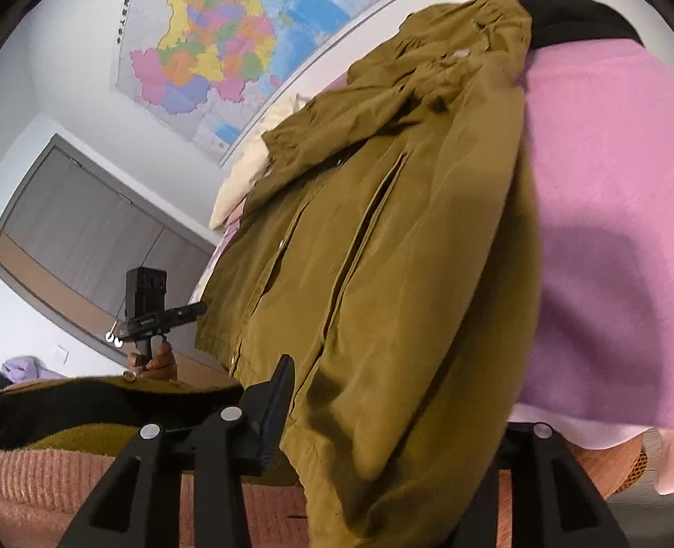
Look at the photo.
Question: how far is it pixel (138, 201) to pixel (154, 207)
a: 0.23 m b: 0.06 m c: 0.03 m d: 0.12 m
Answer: d

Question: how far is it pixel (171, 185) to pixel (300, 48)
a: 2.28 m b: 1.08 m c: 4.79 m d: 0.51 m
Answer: b

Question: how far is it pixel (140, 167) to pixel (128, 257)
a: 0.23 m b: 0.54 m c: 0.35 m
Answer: b

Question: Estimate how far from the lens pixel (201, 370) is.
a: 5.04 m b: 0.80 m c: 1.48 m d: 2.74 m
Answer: c

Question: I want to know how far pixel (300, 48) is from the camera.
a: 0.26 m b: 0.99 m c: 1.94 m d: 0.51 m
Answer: d

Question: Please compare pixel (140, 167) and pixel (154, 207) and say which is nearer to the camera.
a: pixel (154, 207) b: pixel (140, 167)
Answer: b

